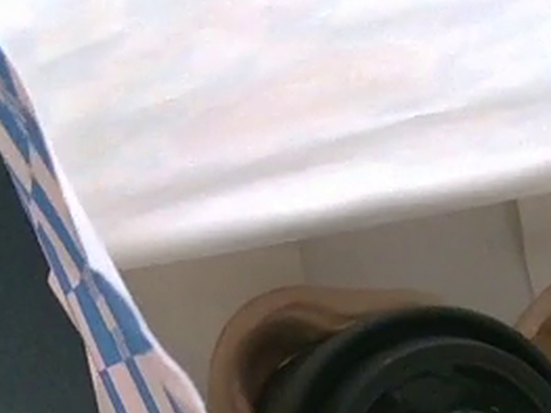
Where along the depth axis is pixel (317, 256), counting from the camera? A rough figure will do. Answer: 285 mm
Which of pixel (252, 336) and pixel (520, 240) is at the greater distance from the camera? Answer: Pixel (520, 240)
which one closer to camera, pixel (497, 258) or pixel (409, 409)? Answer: Pixel (409, 409)
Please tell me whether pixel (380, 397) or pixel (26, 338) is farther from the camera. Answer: Pixel (26, 338)
